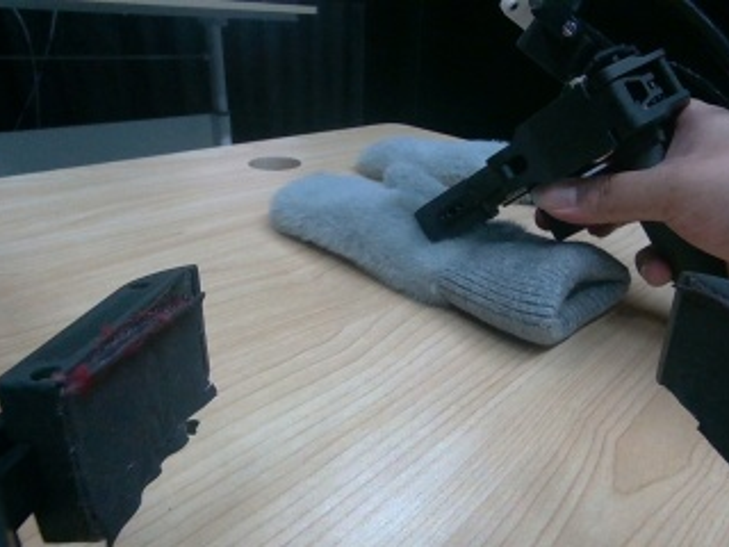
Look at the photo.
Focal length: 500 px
farther item, the spot at <87, 363> vs the spot at <668, 368>	The spot at <668, 368>.
the spot at <613, 331> z distance from camera	241 mm.
camera range to the spot at <297, 466>	164 mm.
the spot at <661, 158> camera range	211 mm.
Distance (the spot at <618, 92>, the spot at <661, 158>)	44 mm.
